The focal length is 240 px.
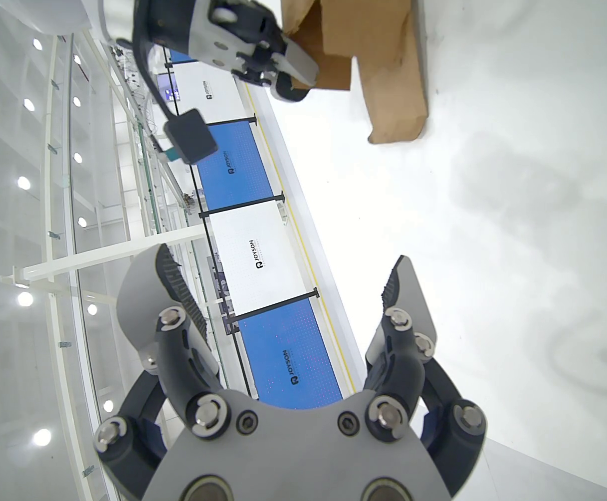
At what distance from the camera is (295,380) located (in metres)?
2.631

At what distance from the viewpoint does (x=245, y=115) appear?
3724 millimetres

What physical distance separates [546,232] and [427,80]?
0.155 metres

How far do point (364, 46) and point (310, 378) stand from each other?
9.692 feet

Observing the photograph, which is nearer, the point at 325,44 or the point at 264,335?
the point at 325,44

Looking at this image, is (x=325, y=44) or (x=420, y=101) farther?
(x=420, y=101)

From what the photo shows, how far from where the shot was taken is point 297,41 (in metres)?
0.210

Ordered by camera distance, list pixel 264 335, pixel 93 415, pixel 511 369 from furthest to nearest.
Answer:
pixel 93 415, pixel 264 335, pixel 511 369

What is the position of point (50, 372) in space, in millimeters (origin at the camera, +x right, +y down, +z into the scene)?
(-3794, 1821, 3139)

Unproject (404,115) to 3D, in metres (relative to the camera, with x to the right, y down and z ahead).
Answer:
(0.096, -0.129, 0.229)

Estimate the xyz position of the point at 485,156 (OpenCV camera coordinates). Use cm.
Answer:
(13.6, -7.0, 17.7)

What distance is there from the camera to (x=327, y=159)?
0.415 meters

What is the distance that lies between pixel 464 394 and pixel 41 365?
5250 millimetres

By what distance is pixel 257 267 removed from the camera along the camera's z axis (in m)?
3.028

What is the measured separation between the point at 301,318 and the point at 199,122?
2.892 metres

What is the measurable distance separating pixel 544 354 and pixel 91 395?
494.6 centimetres

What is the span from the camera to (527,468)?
19.9 centimetres

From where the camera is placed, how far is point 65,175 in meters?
3.781

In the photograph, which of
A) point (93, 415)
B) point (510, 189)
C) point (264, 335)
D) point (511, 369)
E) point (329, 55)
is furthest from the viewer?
point (93, 415)

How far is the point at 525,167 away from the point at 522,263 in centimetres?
6.7

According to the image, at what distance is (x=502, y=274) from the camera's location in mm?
185

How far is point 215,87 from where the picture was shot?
12.511ft

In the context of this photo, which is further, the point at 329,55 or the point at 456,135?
the point at 329,55
